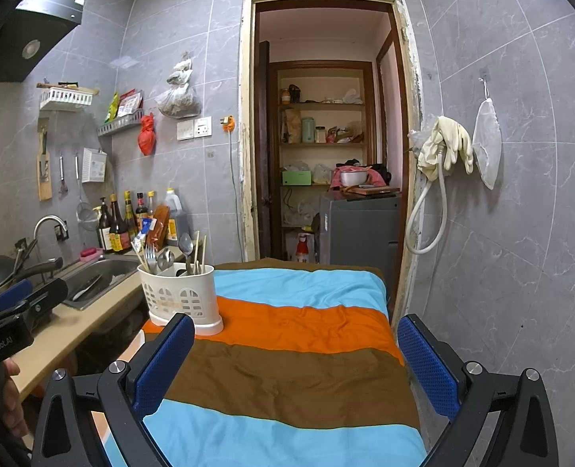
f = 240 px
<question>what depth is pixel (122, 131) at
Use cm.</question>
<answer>Maybe 97.7 centimeters.</answer>
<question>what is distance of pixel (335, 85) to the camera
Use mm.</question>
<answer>About 2013 millimeters.</answer>
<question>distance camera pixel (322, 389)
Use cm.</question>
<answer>About 29.8 centimeters.</answer>
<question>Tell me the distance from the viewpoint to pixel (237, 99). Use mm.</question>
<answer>Pixel (237, 99) sits about 901 millimeters away.</answer>
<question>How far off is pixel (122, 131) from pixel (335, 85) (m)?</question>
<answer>My estimate is 1.896 meters.</answer>
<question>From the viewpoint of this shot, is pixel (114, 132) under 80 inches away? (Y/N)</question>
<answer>Y</answer>
